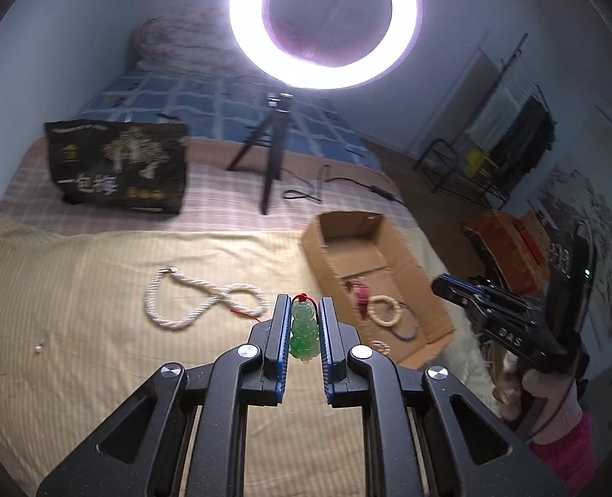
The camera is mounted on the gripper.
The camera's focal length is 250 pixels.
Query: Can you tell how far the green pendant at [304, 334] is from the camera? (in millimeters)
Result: 122 mm.
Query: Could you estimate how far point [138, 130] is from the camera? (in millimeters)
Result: 229 mm.
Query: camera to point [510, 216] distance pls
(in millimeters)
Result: 1565 mm.
